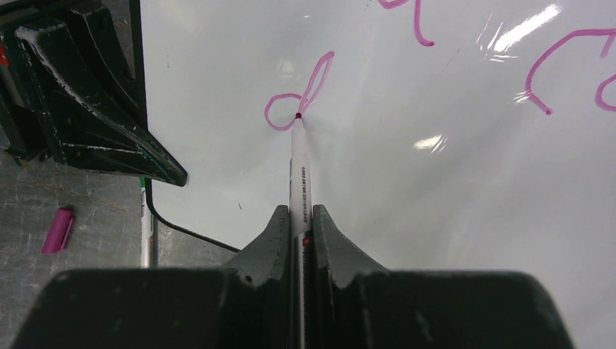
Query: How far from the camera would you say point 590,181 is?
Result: Approximately 16.7 centimeters.
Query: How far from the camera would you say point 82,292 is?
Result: Approximately 3.3 centimeters.
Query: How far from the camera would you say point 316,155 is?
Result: Approximately 19.7 centimeters.
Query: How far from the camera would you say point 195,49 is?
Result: Approximately 16.8 centimeters.
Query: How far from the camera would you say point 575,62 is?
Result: Approximately 13.4 centimeters.
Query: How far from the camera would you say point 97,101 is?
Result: Approximately 19.0 centimeters.
